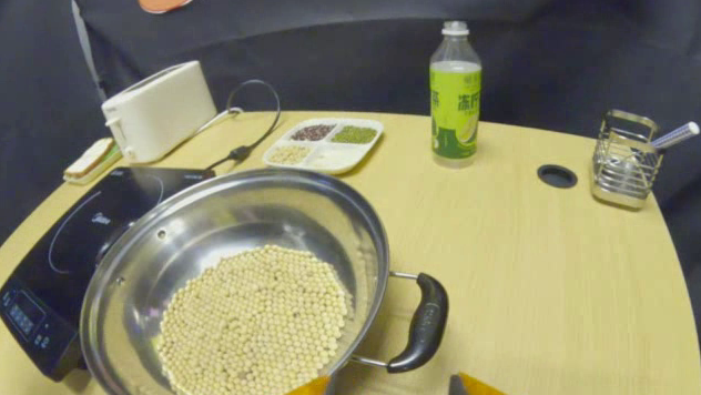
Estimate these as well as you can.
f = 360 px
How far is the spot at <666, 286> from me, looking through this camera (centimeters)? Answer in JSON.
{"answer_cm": 24.3}
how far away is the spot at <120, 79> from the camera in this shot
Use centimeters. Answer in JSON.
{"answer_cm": 90.2}
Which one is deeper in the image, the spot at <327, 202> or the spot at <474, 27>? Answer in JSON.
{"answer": "spot at <474, 27>"}
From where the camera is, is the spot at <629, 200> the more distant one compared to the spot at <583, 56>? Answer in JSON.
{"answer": false}
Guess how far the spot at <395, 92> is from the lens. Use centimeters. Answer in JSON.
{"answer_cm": 71.4}
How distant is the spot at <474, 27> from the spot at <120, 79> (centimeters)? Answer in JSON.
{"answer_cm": 101.1}
